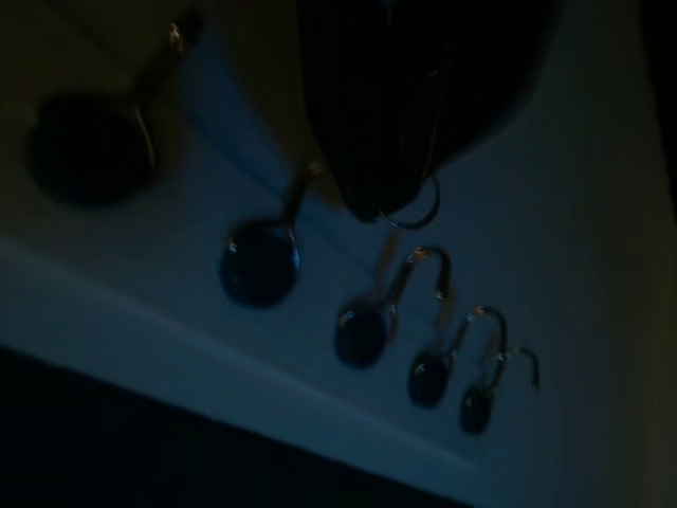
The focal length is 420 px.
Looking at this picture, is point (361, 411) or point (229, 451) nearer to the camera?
point (229, 451)

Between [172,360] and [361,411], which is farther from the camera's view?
[361,411]

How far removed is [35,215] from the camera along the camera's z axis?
7.5 cm

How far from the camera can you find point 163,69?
0.088 meters

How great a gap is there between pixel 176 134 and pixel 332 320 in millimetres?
64

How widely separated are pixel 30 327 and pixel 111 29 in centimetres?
5.9

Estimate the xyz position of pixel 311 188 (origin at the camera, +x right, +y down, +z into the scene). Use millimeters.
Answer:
(-8, -20, 115)

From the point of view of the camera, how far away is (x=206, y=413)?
9.9cm

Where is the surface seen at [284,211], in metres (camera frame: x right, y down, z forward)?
(-0.014, -0.014, 0.110)

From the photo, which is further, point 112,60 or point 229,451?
point 229,451

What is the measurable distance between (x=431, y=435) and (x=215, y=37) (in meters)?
0.147

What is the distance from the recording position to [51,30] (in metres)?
0.075

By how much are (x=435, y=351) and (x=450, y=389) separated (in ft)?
0.067

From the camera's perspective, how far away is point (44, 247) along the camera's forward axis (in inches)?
3.03

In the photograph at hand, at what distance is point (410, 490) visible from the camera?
0.499ft

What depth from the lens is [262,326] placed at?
10.8 cm

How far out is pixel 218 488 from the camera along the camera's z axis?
0.102 m
